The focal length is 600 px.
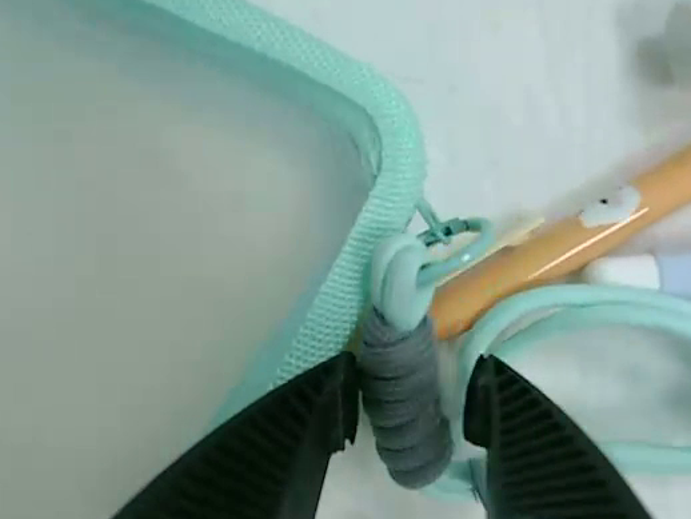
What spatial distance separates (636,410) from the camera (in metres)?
0.141

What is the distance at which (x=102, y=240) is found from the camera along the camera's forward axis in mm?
157

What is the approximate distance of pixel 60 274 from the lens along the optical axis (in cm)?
15.8

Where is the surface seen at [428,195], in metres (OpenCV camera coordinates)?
(0.021, -0.016, 0.148)

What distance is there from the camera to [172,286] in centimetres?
15.5

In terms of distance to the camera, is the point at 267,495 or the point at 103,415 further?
the point at 103,415

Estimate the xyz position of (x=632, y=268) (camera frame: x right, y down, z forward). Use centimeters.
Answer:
(6.7, 0.2, 13.6)

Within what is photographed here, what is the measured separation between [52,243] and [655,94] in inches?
6.05

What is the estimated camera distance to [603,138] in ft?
0.471

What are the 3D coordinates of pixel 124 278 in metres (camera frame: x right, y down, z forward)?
(-0.055, 0.005, 0.156)

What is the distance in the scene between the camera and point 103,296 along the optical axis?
0.514 feet

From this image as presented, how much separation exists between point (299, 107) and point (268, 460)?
8.9 centimetres

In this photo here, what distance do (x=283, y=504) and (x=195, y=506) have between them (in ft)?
0.041

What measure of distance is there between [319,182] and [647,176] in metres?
0.078

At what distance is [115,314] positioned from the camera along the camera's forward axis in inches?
6.15

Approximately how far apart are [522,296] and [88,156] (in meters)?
0.113

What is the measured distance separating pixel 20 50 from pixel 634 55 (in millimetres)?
153

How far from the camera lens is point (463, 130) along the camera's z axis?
0.148m

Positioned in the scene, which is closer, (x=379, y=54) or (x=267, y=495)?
(x=267, y=495)

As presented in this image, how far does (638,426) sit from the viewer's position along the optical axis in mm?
141
